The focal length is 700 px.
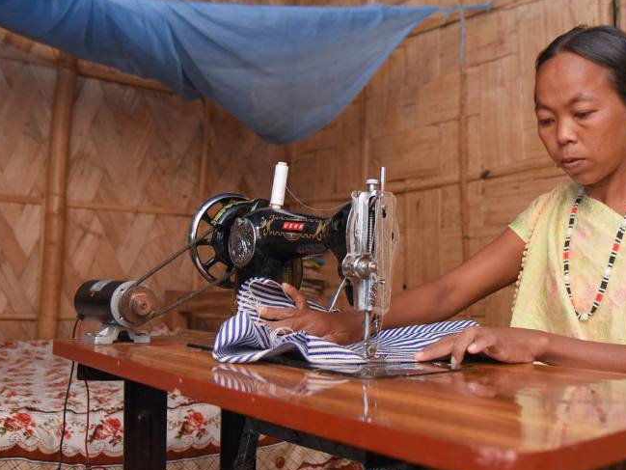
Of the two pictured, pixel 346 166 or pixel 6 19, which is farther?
pixel 346 166

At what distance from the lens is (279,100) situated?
3.81m

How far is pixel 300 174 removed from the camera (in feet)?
17.4

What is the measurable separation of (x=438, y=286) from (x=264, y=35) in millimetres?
2163

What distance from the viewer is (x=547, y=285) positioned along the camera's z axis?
67.0 inches

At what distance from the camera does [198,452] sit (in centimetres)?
235

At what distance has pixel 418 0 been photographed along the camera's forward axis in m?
4.30

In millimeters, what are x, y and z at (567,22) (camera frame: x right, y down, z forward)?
(1265, -1055, 3354)

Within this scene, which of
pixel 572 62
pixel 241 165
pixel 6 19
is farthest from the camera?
pixel 241 165

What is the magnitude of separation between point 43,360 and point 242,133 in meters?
2.33

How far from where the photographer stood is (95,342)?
1.62m

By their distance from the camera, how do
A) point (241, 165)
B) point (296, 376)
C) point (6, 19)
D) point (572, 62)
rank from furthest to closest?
point (241, 165)
point (6, 19)
point (572, 62)
point (296, 376)

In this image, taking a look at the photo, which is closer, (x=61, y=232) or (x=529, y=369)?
(x=529, y=369)

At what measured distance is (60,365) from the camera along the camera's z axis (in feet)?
10.9

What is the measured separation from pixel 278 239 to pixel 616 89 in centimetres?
83

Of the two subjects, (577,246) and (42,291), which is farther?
(42,291)

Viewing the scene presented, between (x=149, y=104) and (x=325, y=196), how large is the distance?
1.37 metres

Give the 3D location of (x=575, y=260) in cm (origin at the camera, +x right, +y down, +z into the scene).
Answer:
(63, 6, 162)

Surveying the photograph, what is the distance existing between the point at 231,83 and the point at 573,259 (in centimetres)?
248

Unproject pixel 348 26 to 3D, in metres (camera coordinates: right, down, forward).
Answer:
(0.19, -1.08, 3.57)

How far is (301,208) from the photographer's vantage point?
5.10 m

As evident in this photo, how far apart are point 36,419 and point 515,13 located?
2959 millimetres

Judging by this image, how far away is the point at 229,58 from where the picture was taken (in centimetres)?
361
